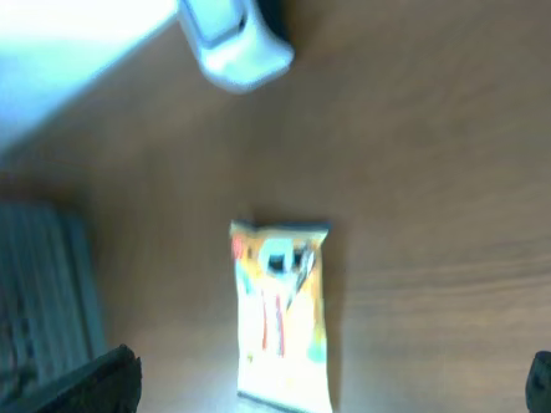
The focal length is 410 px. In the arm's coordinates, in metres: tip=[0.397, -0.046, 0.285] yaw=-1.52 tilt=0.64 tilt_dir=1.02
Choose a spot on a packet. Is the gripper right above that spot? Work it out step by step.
Packet: at (276, 250)
Where the gripper would land: (514, 241)
Offset right in the picture ≈ -0.235 m
Offset up in the picture ≈ -0.024 m
Picture right, in the arm's axes = (cos(yaw), sin(yaw)) = (cos(-1.52), sin(-1.52)) = (0.051, -0.999)
Picture up, in the arm's axes = (-sin(yaw), cos(yaw)) = (0.999, 0.051)
Move = offset right * picture right + offset up * picture up = -0.235 * (0.051, -0.999) + (-0.024) * (0.999, 0.051) = (-0.036, 0.234) m
Target = tip + move = (0.397, -0.046) + (-0.036, 0.234) = (0.361, 0.188) m
Length of the move = sqrt((-0.036)^2 + 0.234^2) = 0.237 m
Lined up (within 0.02 m)? 0.237 >= 0.02, so no
